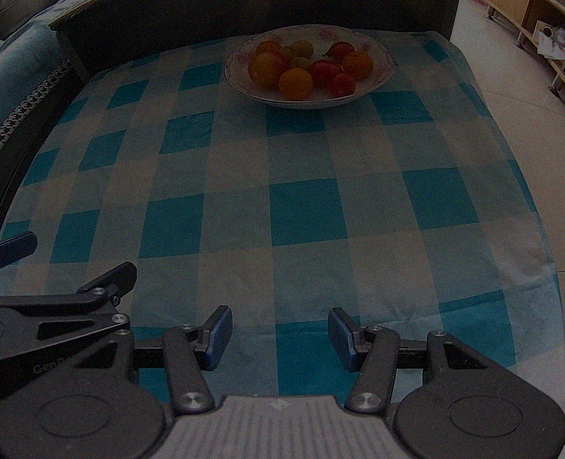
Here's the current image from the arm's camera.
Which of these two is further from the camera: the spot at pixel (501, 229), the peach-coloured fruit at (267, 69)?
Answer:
the peach-coloured fruit at (267, 69)
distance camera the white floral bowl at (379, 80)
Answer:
about 23.1 centimetres
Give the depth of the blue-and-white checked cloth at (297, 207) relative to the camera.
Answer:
about 20.9 centimetres
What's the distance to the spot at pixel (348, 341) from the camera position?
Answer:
about 9.1 centimetres
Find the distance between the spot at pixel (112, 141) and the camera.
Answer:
about 27.9 centimetres
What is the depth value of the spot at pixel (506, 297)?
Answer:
about 14.9 centimetres
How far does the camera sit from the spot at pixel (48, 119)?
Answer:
about 37.2 centimetres
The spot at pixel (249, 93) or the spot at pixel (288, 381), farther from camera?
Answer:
the spot at pixel (249, 93)
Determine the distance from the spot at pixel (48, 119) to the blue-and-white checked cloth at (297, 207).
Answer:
about 49.2 centimetres
